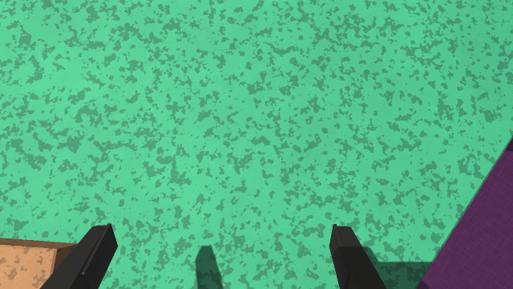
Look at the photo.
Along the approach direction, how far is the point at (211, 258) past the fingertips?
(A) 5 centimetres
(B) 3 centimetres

B

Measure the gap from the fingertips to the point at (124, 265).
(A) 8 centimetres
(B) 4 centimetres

A

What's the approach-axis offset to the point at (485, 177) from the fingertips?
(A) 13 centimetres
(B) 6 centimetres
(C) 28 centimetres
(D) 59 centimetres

B

